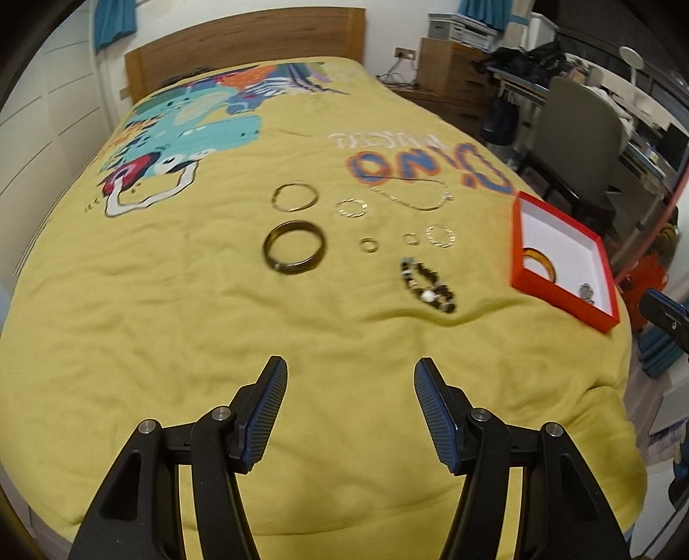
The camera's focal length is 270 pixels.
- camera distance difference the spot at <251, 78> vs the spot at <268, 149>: 44.5 cm
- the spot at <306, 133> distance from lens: 52.6 cm
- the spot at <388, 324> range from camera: 25.5 cm
